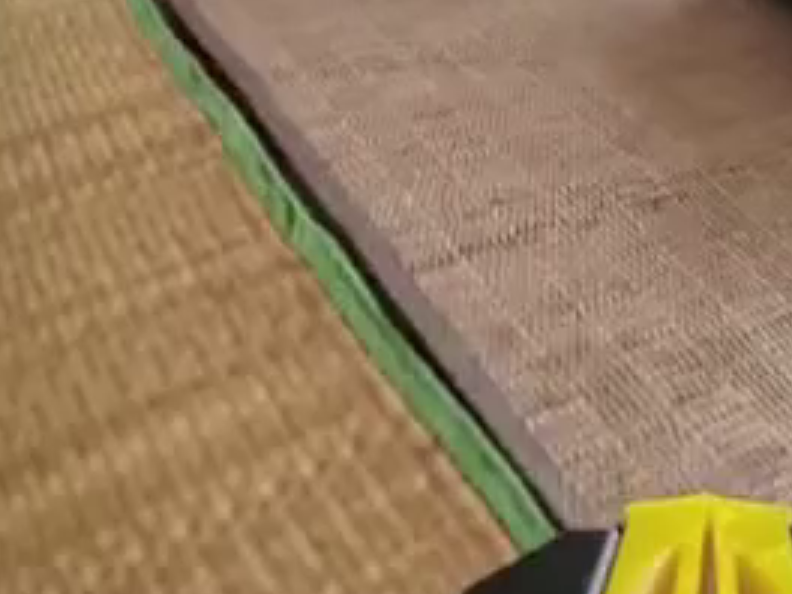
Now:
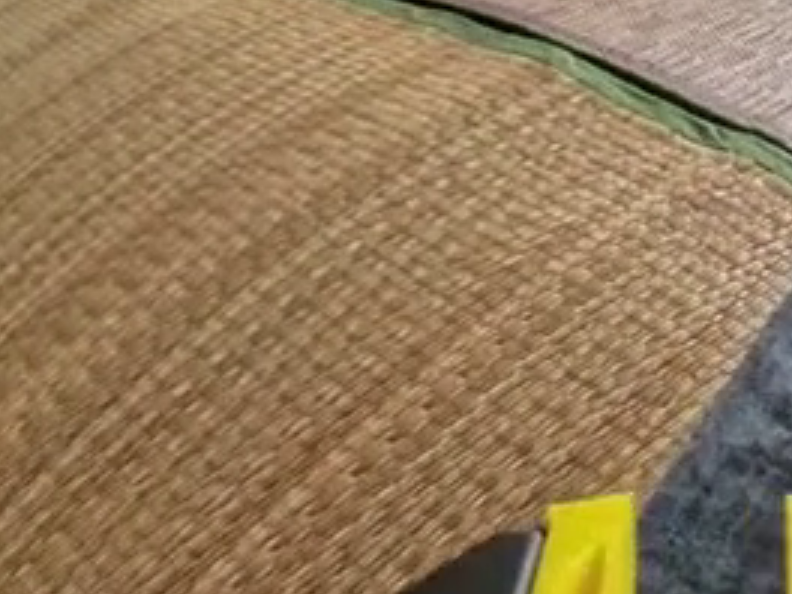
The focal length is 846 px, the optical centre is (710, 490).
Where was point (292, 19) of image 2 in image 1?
[89, 37]
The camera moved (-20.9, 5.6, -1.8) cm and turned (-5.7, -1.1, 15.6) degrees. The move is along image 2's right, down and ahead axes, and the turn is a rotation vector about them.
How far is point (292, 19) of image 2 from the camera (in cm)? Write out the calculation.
Match in image 1: (89, 37)
Lens distortion: too large to triangulate
Depth ≈ 39.6 cm
